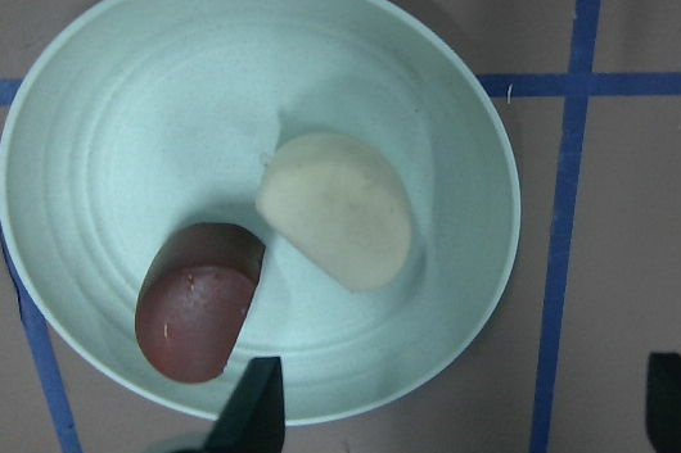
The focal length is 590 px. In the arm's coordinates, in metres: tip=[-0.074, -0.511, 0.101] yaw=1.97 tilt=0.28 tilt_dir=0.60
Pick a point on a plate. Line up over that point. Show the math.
Plate: pixel (147, 122)
Spot straight below the gripper: (430, 202)
Offset right in the image ≈ -0.112 m
Offset up in the image ≈ 0.040 m
Image right, in the arm's axes = (cos(yaw), sin(yaw)) = (cos(1.97), sin(1.97)) = (-0.389, 0.921)
Image up, in the arm's axes = (-sin(yaw), cos(yaw)) = (-0.921, -0.389)
Move = offset right · image right + offset up · image up = -0.112 · (-0.389, 0.921) + 0.040 · (-0.921, -0.389) = (0.007, -0.119) m
New position = tip + move = (-0.074, -0.511) + (0.007, -0.119) = (-0.067, -0.630) m
Length of the move = √(0.007² + (-0.119)²) = 0.119 m
Lined up before the move (within 0.02 m)? 0.119 ≥ 0.02, so no
